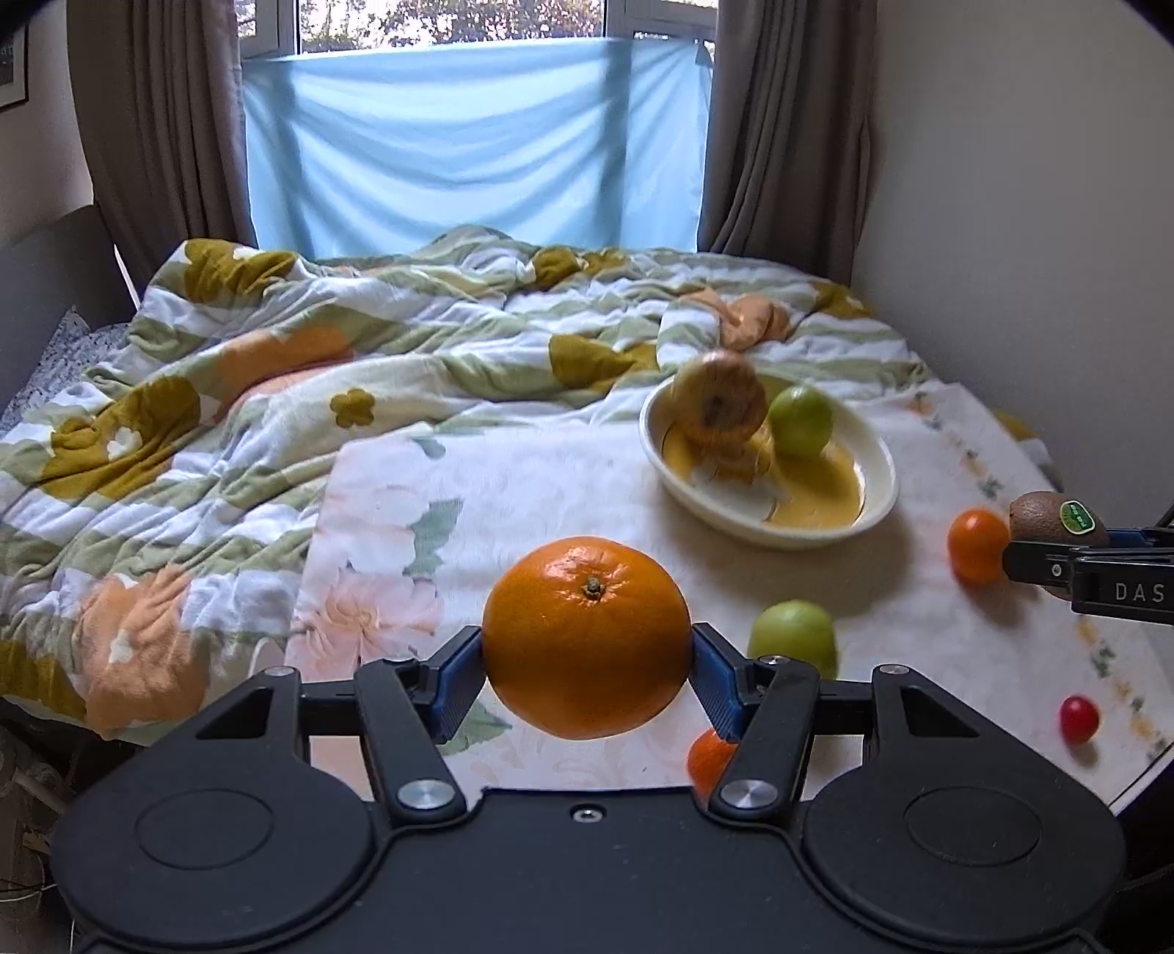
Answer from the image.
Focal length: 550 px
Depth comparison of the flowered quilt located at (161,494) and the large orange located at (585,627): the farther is the flowered quilt.
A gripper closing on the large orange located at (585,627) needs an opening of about 1.9 inches.
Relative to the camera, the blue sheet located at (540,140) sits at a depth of 48.2 inches.
